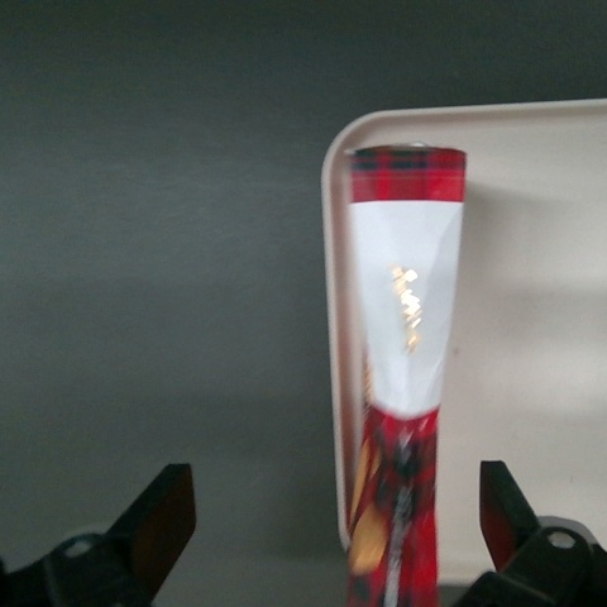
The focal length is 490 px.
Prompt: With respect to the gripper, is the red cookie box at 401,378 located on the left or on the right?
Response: right

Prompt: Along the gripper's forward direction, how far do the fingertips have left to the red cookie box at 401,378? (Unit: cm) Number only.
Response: 0.9

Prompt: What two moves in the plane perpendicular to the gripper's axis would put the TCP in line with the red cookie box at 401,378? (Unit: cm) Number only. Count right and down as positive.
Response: [2.3, -2.8]

